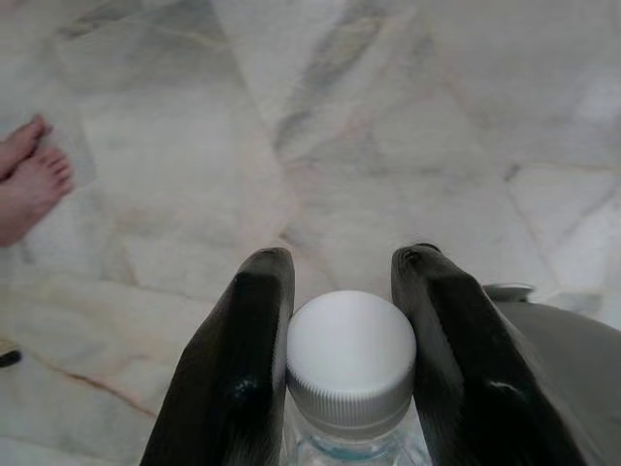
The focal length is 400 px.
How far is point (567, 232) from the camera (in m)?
0.60
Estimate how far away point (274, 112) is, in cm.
69.9
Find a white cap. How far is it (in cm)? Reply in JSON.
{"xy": [350, 340], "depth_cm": 7.9}
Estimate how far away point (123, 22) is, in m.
0.83
